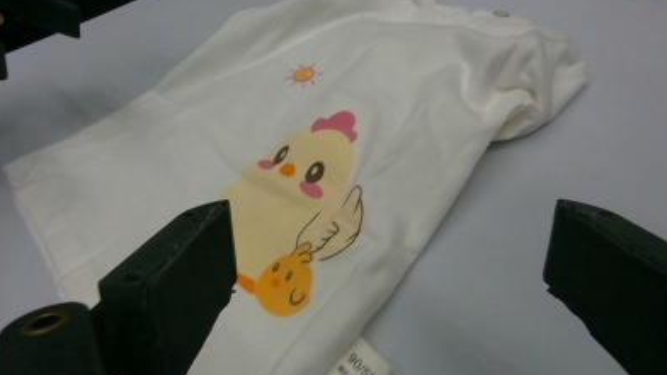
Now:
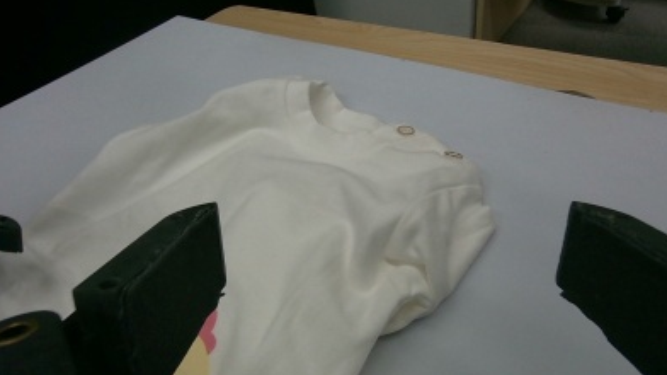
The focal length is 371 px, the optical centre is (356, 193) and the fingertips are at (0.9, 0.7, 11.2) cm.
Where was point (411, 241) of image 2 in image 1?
[524, 66]
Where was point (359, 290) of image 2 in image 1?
[476, 105]
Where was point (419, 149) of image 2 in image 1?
[516, 23]
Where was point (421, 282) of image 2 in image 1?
[530, 99]
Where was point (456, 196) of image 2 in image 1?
[556, 50]
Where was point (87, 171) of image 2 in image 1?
[215, 37]
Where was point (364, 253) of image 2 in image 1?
[482, 78]
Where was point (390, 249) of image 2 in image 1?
[504, 75]
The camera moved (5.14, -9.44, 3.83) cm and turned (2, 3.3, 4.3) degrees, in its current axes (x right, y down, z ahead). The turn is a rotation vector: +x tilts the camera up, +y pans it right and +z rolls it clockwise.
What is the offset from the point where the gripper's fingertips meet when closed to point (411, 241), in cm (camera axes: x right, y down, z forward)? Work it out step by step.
In image 1: (524, 66)
Lens distortion: small
Corrected for the turn = (524, 66) rotated by (-2, -3.3, -4.3) degrees = (488, 72)
Shift in y = 72 - 241 = -169 px
Pixels from centre = 72 - 193 = -121 px
Depth = (focal length * move down - pixels from centre * move ahead) / shift = (371 * (-9.44) - (-121) * 3.83) / (-169) = (-3502.24 - (-463.43)) / (-169) = -3038.81 / (-169) = 18.0 cm
Right of the camera = (x - centre x) * depth / focal length = (411 - 356) * 18.0 / 371 = 2.7 cm
Down from the camera = (y - centre y) * depth / focal length = (241 - 193) * 18.0 / 371 = 2.3 cm
Offset = (right, down, depth) - fingertips = (2.7, 2.3, 18.0) - (0.9, 0.7, 11.2) = (1.8, 1.6, 6.8) cm
Between the fingers? no
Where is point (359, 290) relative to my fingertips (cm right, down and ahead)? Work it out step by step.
In image 1: (476, 105)
Lens distortion: small
Corrected for the turn = (476, 105) rotated by (-2, -3.3, -4.3) degrees = (446, 112)
Shift in y = 112 - 290 = -178 px
Pixels from centre = 112 - 193 = -81 px
Depth = (focal length * move down - pixels from centre * move ahead) / shift = (371 * (-9.44) - (-81) * 3.83) / (-178) = (-3502.24 - (-310.23)) / (-178) = -3192.01 / (-178) = 17.9 cm
Right of the camera = (x - centre x) * depth / focal length = (359 - 356) * 17.9 / 371 = 0.1 cm
Down from the camera = (y - centre y) * depth / focal length = (290 - 193) * 17.9 / 371 = 4.7 cm
Offset = (right, down, depth) - fingertips = (0.1, 4.7, 17.9) - (0.9, 0.7, 11.2) = (-0.8, 4.0, 6.7) cm
Between the fingers? no
